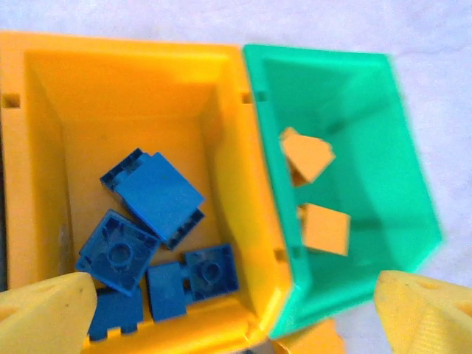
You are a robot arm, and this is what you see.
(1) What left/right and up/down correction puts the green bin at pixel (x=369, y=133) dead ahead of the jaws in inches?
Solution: right 4.3 and up 0.1
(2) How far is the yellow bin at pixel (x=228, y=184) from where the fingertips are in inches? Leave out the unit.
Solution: 4.0
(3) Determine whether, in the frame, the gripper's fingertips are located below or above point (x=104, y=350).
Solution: above
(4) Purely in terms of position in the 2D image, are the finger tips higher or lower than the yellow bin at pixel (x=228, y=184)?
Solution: lower
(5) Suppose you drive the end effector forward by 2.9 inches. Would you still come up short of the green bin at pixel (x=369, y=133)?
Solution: yes
